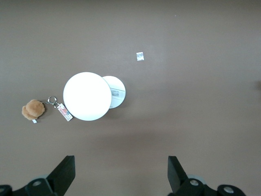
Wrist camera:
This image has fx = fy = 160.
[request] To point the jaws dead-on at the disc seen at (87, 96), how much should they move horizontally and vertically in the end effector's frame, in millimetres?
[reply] Left by 96 millimetres, then up by 52 millimetres.
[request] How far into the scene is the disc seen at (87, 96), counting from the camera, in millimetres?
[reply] 380 millimetres.
